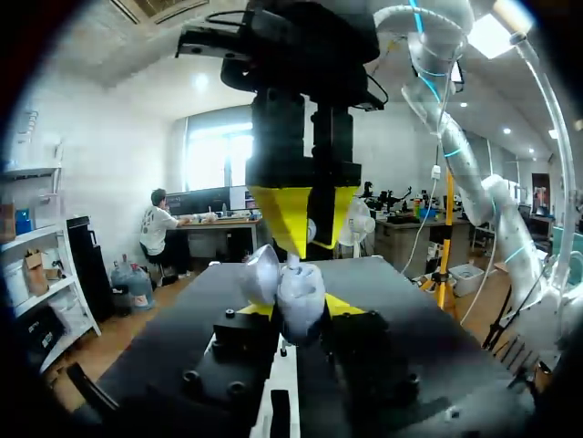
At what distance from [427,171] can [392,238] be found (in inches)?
76.49

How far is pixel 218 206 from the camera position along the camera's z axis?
2502 mm

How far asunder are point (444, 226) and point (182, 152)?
12.417 ft

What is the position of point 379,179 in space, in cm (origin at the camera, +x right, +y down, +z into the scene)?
(120.7, -66.5, 269.3)

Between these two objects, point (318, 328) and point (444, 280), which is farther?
point (444, 280)

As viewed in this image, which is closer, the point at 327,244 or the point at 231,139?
the point at 327,244

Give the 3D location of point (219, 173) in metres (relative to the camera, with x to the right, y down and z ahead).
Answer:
(-1.272, -0.783, 2.797)

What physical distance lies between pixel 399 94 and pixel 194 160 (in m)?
3.507

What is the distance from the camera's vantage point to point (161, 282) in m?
1.894

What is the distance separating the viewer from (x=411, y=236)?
4.920 ft

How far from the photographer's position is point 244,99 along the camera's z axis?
2.404 m

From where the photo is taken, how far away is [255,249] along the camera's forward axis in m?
2.195

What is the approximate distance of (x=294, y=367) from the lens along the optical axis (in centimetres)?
23.3

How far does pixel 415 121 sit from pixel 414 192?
124.0 cm

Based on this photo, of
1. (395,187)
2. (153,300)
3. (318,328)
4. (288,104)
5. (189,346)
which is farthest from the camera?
(395,187)

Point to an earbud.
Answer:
[291, 263]

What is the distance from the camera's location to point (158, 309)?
1.366m

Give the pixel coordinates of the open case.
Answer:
[301,290]

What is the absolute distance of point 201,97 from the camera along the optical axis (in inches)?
81.95
